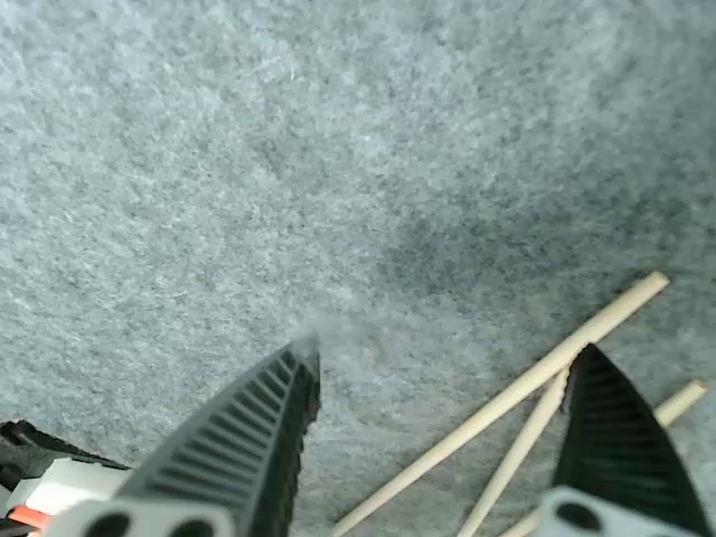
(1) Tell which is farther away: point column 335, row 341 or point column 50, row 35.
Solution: point column 335, row 341
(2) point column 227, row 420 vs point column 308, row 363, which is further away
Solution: point column 308, row 363
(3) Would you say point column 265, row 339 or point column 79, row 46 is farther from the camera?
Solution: point column 265, row 339
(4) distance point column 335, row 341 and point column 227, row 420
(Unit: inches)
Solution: 2.7
